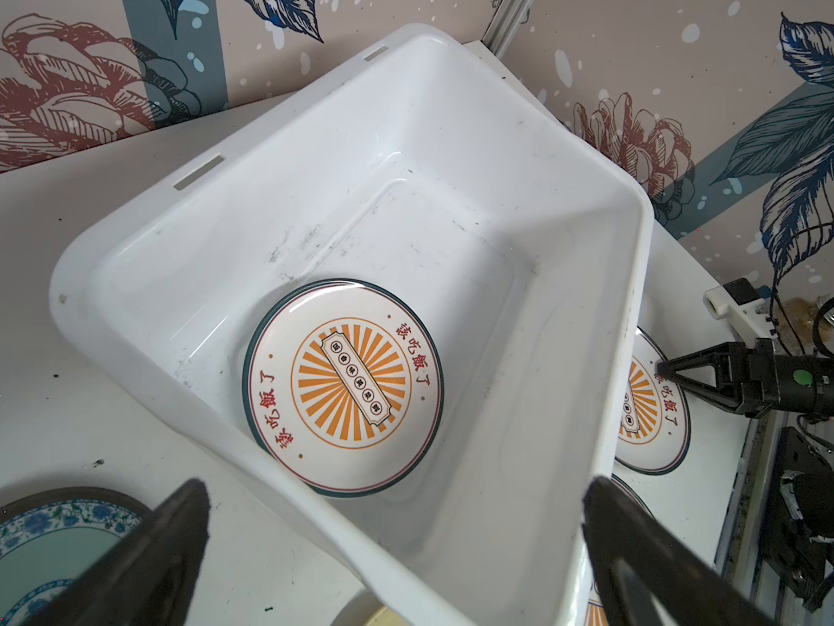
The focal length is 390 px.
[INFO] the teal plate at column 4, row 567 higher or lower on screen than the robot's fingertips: lower
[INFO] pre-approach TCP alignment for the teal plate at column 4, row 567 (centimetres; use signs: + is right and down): -23.6, +16.6
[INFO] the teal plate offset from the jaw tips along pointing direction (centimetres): 7.6
